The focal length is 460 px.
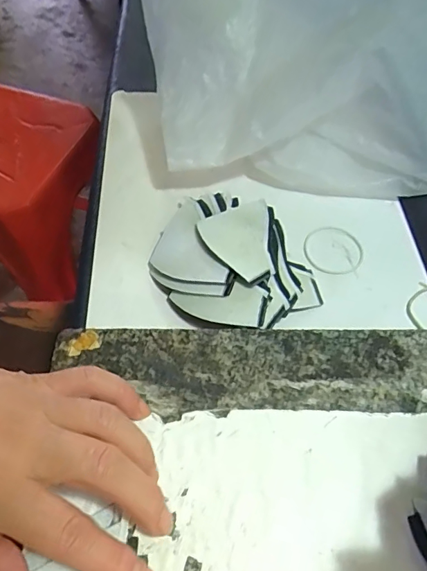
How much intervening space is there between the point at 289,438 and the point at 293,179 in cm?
22.9

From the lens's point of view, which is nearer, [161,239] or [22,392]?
[22,392]

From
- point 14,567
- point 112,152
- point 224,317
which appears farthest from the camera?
point 112,152

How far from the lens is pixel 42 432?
0.681 ft

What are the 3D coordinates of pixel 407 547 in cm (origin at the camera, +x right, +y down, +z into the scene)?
(9.8, 13.2, 22.7)

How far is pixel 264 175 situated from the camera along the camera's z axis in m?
0.405

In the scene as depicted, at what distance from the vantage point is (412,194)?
398 millimetres

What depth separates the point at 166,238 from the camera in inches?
14.21

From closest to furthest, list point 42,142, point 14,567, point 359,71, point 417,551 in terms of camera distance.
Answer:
point 14,567 → point 417,551 → point 359,71 → point 42,142

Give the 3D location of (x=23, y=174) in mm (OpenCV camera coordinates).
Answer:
(-314, -183, 767)

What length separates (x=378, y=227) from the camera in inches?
15.19

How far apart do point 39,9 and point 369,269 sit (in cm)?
233.5

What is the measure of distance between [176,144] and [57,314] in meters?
0.224

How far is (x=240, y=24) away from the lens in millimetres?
377

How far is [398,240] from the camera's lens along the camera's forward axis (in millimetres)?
378

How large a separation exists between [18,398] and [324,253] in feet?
0.810

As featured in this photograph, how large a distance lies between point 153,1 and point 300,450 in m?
0.360

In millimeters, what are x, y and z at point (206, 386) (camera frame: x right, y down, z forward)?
(-4, 61, 274)

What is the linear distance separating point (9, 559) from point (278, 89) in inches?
14.45

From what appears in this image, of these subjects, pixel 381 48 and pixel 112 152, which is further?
pixel 112 152

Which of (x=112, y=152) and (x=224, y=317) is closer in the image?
(x=224, y=317)

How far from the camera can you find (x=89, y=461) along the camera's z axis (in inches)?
7.87

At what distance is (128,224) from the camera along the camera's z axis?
0.383 metres
